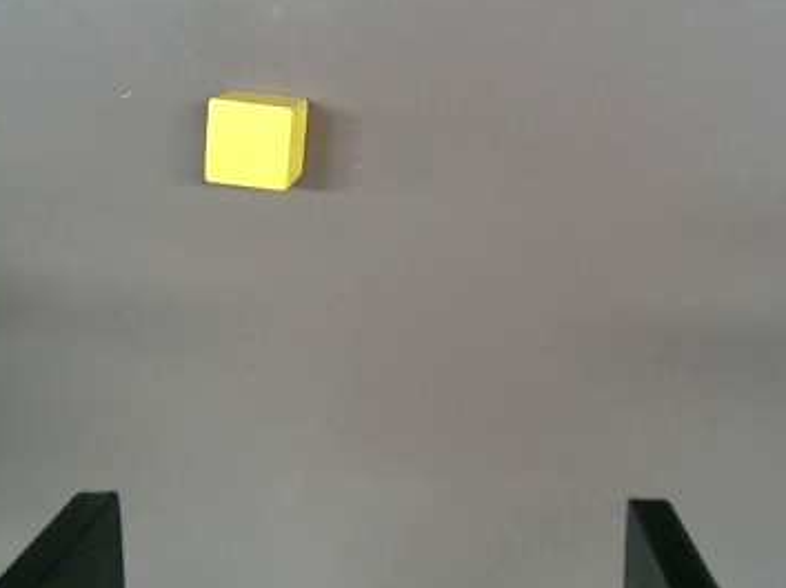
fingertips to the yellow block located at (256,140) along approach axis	13.4 inches
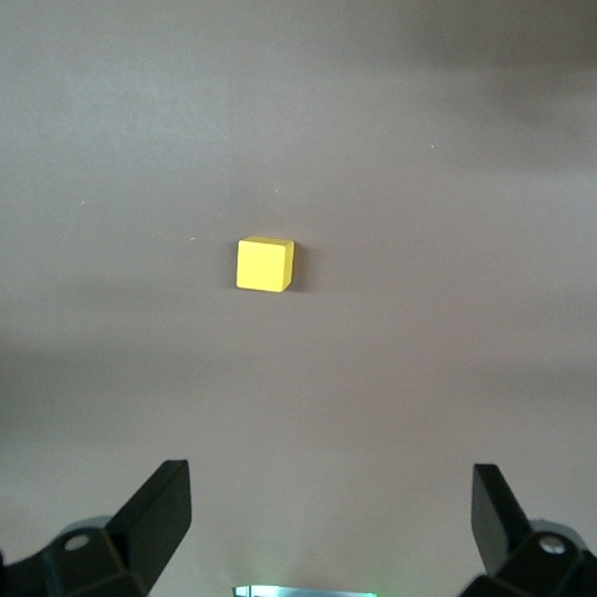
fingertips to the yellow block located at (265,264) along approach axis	13.4 inches
